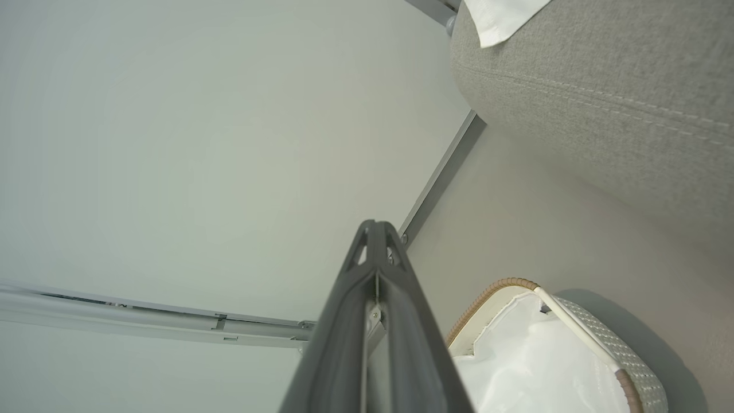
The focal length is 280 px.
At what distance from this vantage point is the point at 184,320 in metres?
0.78

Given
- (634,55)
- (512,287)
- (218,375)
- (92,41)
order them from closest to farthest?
(634,55) < (512,287) < (92,41) < (218,375)

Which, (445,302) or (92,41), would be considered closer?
(92,41)

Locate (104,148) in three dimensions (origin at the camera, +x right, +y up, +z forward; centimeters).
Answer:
(-55.7, 12.4, 57.5)

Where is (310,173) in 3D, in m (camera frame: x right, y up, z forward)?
(-0.139, 0.081, 0.694)

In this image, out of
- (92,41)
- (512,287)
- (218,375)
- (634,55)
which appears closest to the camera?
(634,55)

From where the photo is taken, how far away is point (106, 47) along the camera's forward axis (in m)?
0.49

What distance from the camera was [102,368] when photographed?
0.60 metres

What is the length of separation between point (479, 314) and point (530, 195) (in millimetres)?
277

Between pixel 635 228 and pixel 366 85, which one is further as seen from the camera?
pixel 366 85

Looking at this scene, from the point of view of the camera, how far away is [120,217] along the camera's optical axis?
2.166ft

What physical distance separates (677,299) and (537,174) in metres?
0.30

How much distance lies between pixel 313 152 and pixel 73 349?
71.0 centimetres

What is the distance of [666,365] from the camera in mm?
324

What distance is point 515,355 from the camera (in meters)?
0.44

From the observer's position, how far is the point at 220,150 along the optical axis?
626 millimetres

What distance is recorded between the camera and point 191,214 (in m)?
0.69

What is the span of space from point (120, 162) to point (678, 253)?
0.98 m

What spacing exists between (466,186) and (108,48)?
819 millimetres

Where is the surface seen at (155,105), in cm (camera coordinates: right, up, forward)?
(-42.9, 20.5, 55.4)

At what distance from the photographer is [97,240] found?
67.6 cm

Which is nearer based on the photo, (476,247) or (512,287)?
(512,287)

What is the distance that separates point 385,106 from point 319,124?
0.513 ft
